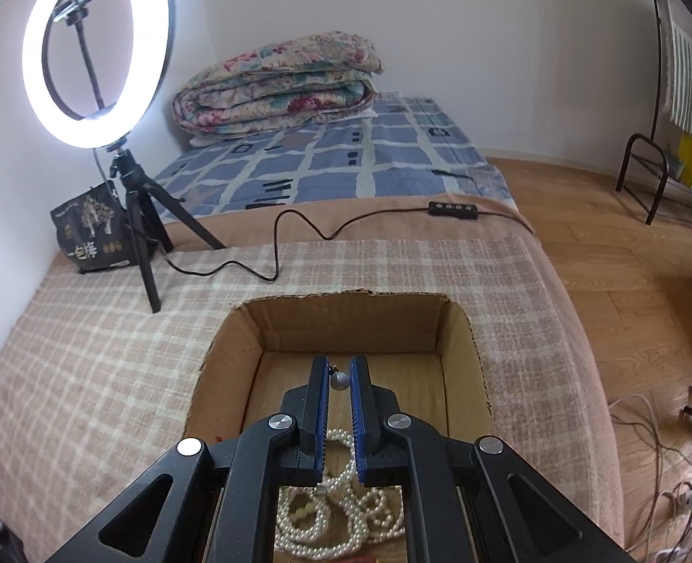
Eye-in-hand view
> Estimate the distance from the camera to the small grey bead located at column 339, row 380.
~0.115 meters
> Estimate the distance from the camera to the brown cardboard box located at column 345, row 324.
~0.223 meters
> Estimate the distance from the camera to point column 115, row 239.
~0.365 meters
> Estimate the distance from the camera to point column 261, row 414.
~0.205 meters
